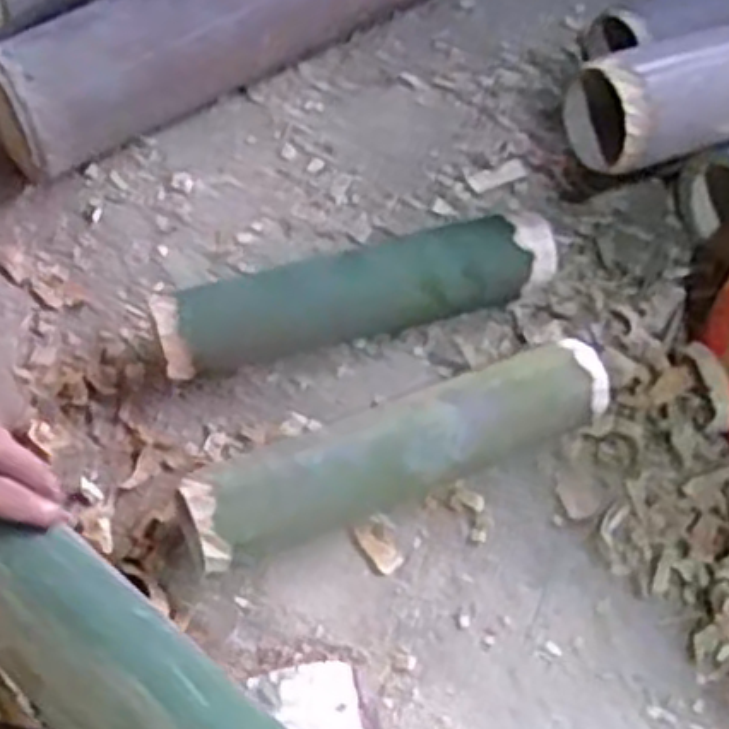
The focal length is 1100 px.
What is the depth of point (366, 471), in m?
0.55
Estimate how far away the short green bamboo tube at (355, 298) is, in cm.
61.1
